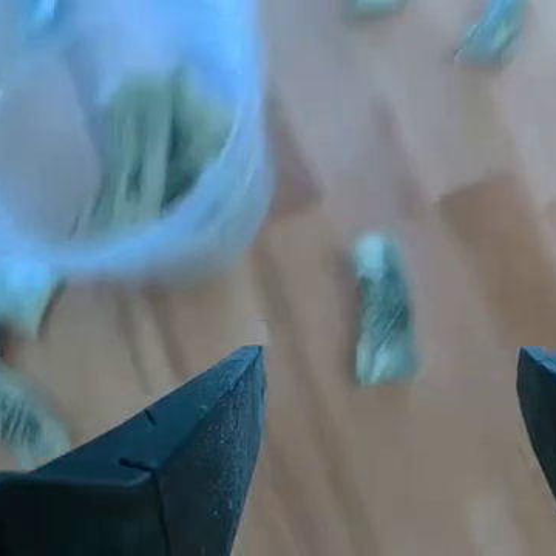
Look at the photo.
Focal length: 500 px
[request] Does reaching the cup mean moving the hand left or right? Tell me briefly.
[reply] Looks like left.
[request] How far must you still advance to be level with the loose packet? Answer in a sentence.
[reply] That'd be 95 millimeters.
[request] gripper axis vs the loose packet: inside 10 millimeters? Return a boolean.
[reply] false
